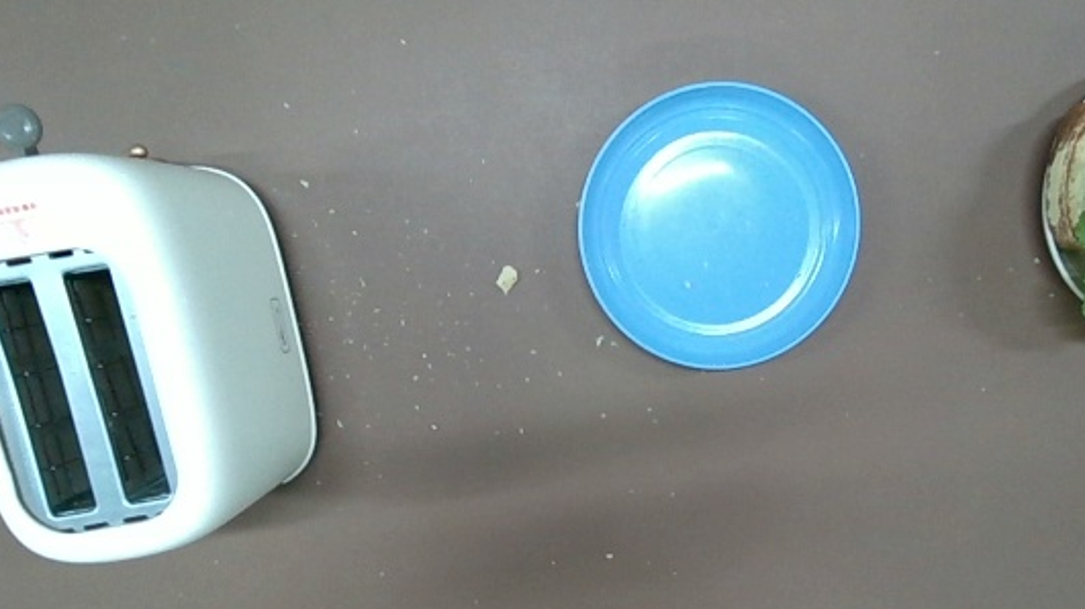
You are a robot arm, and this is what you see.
### Does moving the toaster to the image centre require decreasing its x-coordinate? Answer in JSON.
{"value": "no"}

### If the toaster were pushed directly toward the centre of the photo, which way would it move in the image, right or left? Answer in JSON.
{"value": "right"}

### Is the left half of the image free of the blue plate at (718, 209)? Answer in JSON.
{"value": "yes"}

